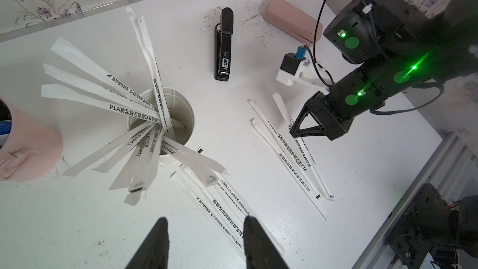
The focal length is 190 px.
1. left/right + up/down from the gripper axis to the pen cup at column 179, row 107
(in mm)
Left by 51 mm, down by 35 mm
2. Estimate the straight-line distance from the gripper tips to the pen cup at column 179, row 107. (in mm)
Approximately 232 mm
